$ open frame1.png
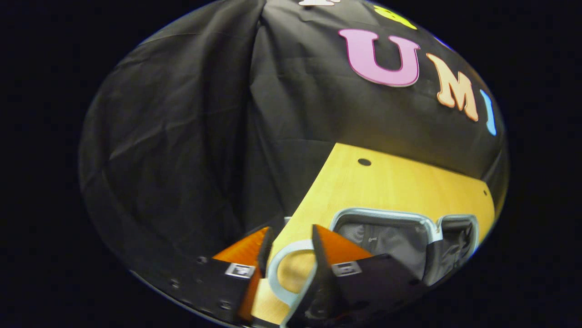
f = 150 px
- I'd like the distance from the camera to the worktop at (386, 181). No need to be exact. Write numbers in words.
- three hundred eighty-five millimetres
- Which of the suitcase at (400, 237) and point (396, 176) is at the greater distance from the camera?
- point (396, 176)
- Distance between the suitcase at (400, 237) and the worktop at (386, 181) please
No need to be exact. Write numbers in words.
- two hundred forty-six millimetres
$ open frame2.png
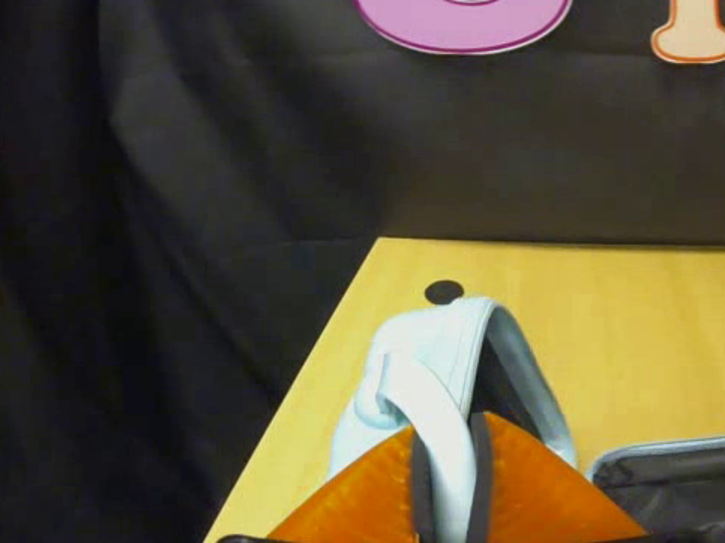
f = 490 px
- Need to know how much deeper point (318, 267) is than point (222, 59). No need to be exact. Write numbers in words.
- two hundred twenty-two millimetres
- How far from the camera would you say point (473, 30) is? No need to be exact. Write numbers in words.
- four hundred eighty-nine millimetres
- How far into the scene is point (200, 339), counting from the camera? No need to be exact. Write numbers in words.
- eight hundred seventy-five millimetres
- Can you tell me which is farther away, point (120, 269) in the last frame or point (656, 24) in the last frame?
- point (120, 269) in the last frame
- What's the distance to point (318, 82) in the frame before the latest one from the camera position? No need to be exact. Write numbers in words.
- four hundred eighty-four millimetres
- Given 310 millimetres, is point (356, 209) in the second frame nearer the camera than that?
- no
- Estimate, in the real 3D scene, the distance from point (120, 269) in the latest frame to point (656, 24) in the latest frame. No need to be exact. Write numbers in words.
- eight hundred forty-five millimetres
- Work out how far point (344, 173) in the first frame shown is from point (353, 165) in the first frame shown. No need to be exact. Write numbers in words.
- sixty-four millimetres
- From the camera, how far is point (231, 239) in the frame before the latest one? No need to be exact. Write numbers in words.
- five hundred eighty-nine millimetres
